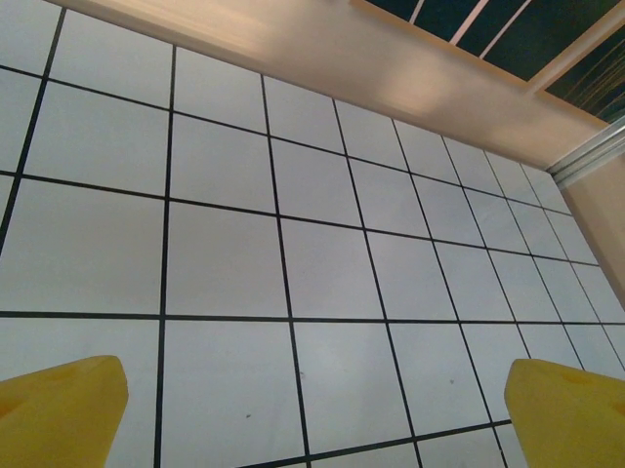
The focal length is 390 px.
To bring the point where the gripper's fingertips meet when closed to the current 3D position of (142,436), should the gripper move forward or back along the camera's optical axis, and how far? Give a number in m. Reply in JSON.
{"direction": "forward", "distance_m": 0.135}

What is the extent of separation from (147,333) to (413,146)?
1.402 feet

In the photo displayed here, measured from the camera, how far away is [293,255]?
0.348 meters

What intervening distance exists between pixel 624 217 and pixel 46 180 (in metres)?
0.866

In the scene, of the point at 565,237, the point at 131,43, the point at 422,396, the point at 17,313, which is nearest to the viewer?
the point at 17,313

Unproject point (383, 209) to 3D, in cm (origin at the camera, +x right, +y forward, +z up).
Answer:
(8.3, 44.2, 3.1)

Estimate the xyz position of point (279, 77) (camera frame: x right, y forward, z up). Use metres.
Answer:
(-0.039, 0.492, 0.203)

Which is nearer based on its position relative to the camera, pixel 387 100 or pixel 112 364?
pixel 112 364

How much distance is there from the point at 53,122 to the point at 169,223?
12.0 centimetres

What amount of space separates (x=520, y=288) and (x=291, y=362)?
352 millimetres

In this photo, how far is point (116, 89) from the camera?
345 millimetres

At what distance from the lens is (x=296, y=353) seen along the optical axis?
0.303 meters

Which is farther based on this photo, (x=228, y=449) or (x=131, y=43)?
(x=131, y=43)

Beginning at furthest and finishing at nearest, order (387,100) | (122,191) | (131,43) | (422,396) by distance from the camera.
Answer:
(387,100), (131,43), (422,396), (122,191)

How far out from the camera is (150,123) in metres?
0.345

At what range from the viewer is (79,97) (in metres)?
0.322

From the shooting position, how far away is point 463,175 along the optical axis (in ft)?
1.872

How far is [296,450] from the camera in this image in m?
0.267

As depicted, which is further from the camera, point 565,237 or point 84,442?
point 565,237

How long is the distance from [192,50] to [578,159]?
2.402 ft

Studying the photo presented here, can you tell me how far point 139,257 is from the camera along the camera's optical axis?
28.1 cm

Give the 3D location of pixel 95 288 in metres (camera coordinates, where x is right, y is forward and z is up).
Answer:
(-0.144, 0.256, -0.035)

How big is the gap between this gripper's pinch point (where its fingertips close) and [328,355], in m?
0.231

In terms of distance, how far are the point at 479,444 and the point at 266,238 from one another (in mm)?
267

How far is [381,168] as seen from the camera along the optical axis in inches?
18.90

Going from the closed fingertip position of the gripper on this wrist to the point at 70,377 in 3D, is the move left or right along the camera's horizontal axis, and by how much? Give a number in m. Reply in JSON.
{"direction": "left", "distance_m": 0.050}

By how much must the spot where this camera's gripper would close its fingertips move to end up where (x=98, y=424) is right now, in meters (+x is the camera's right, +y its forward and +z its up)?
(-0.048, -0.010, -0.007)
